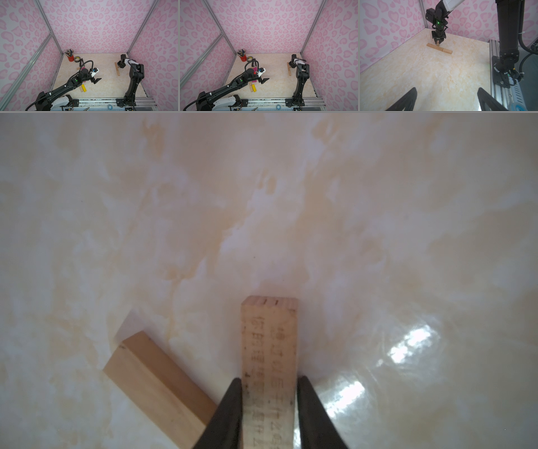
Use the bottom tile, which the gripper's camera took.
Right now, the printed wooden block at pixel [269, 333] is 3 cm from the gripper tips.
